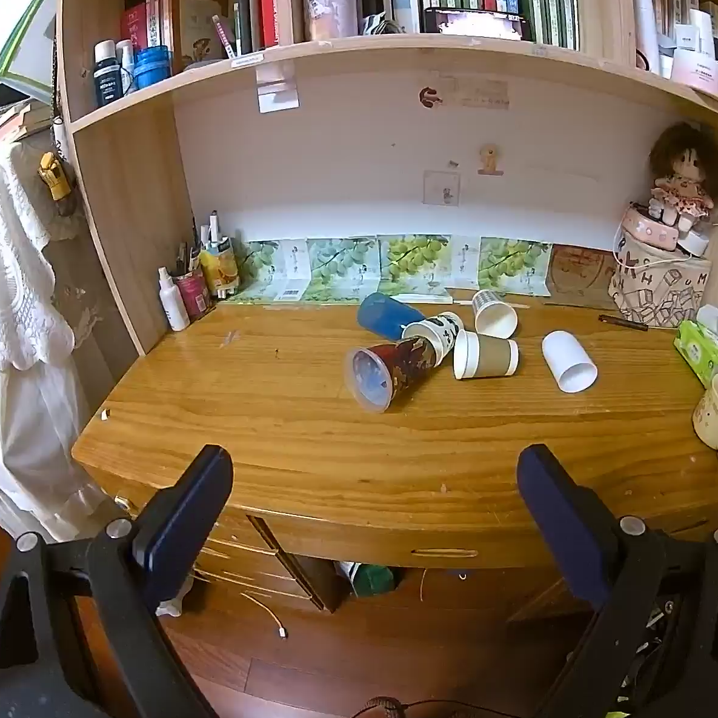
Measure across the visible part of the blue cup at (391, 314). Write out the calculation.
True span ≈ 6.3 cm
Edge pixels: (381, 336), (398, 301)
Span in pixels = √((398 - 381)² + (336 - 301)²) = 39 px
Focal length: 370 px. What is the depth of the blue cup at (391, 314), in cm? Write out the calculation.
Depth = focal length × true span / span in pixels = 370 × 6.3 / 39 = 59.8 cm
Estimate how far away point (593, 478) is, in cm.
37.0
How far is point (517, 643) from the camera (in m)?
0.707
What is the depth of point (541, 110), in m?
0.529
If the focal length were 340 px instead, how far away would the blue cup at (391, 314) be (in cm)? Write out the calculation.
Depth = focal length × true span / span in pixels = 340 × 6.3 / 39 = 54.9 cm
